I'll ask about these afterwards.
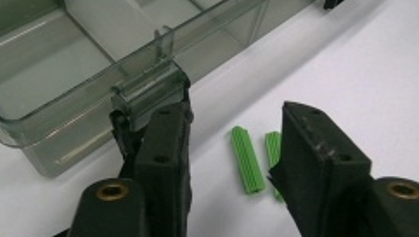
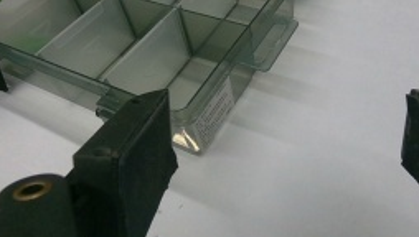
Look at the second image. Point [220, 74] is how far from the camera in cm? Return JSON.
{"estimate_cm": 17.1}
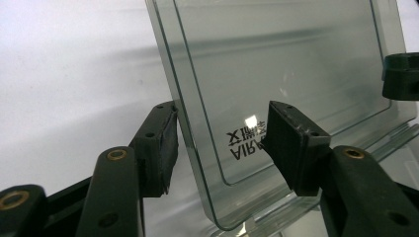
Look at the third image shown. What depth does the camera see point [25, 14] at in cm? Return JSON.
{"estimate_cm": 11.9}
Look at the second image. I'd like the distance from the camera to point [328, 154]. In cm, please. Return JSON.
{"estimate_cm": 17.9}
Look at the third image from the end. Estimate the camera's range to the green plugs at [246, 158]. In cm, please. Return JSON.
{"estimate_cm": 13.5}
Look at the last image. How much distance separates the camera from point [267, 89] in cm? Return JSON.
{"estimate_cm": 14.0}
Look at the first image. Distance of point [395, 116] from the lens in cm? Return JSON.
{"estimate_cm": 15.9}
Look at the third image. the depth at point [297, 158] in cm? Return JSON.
{"estimate_cm": 7.8}
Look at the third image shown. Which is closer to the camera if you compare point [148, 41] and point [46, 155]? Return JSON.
{"estimate": "point [46, 155]"}
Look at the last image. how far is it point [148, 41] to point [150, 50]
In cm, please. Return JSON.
{"estimate_cm": 0.7}
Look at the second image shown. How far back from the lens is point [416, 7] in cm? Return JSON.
{"estimate_cm": 23.0}
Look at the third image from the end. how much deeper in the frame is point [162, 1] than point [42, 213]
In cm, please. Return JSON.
{"estimate_cm": 5.3}
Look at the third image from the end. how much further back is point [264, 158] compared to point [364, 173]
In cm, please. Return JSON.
{"estimate_cm": 6.8}
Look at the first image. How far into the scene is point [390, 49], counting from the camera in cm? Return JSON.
{"estimate_cm": 17.8}
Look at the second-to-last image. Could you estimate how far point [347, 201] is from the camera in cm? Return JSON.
{"estimate_cm": 16.4}
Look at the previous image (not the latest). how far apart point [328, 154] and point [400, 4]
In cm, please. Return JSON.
{"estimate_cm": 13.6}
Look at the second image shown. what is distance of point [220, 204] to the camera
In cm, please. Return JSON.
{"estimate_cm": 17.6}
